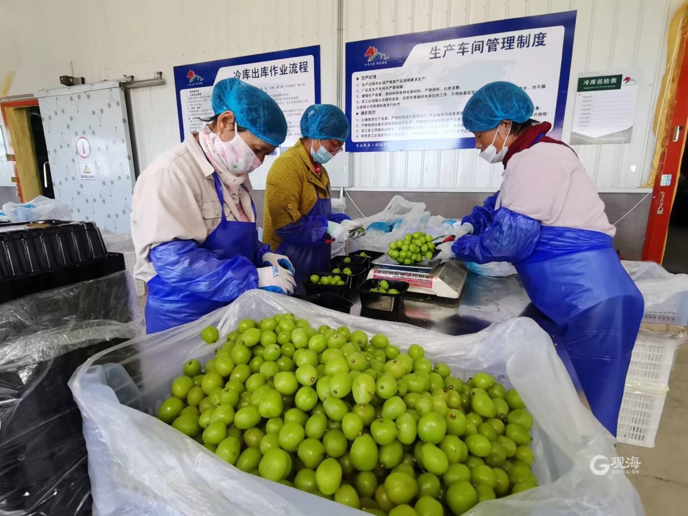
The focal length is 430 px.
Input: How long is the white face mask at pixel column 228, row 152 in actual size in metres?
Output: Around 0.20m
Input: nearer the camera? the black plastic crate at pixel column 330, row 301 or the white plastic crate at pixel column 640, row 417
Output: The black plastic crate
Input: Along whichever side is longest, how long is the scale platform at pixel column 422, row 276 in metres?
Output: Around 0.34m
